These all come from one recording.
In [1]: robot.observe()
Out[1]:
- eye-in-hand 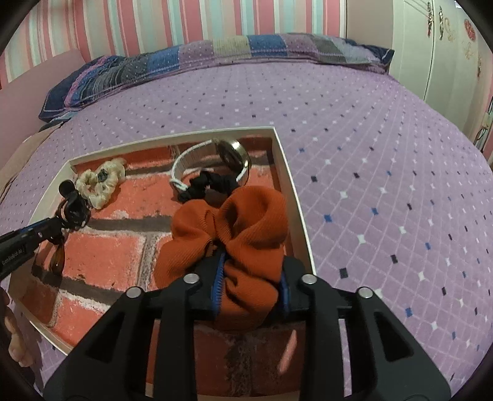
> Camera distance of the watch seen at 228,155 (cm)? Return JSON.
{"estimate_cm": 18.0}
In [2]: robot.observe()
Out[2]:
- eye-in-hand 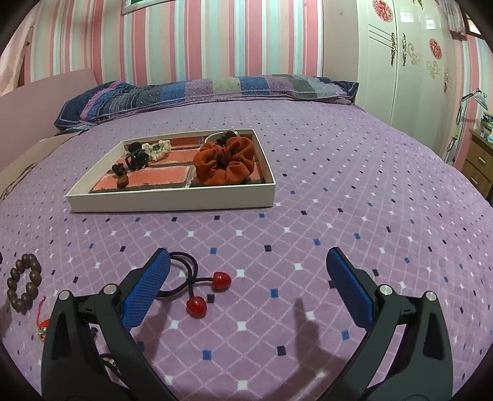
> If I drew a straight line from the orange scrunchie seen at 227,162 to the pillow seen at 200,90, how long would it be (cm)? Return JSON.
{"estimate_cm": 91.5}
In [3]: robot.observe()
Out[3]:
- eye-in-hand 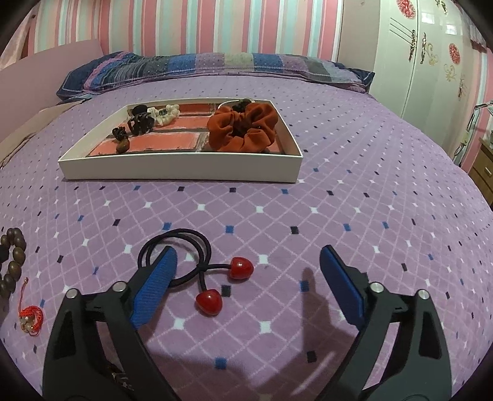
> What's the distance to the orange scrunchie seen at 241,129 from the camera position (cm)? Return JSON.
{"estimate_cm": 24.3}
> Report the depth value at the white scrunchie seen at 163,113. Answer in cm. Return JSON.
{"estimate_cm": 32.0}
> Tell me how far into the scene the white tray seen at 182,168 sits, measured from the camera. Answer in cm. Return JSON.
{"estimate_cm": 18.8}
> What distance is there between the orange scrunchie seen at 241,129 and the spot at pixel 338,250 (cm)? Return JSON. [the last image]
{"estimate_cm": 18.8}
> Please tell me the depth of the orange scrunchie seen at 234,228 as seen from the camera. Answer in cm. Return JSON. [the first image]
{"estimate_cm": 10.1}
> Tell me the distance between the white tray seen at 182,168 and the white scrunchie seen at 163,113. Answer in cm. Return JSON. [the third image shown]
{"estimate_cm": 20.9}
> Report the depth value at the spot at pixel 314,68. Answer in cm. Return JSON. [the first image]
{"estimate_cm": 59.7}
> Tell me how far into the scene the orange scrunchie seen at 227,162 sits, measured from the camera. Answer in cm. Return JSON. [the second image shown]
{"estimate_cm": 28.1}
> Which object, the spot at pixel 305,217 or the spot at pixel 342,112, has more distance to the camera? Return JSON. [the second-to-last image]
{"estimate": "spot at pixel 342,112"}
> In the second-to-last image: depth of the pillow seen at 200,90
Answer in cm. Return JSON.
{"estimate_cm": 96.2}
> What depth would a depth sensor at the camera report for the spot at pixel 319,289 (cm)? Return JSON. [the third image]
{"estimate_cm": 11.4}
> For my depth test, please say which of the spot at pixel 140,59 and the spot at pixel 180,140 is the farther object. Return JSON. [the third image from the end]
{"estimate": "spot at pixel 140,59"}
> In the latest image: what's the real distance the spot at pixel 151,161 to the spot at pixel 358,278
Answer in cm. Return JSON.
{"estimate_cm": 20.1}
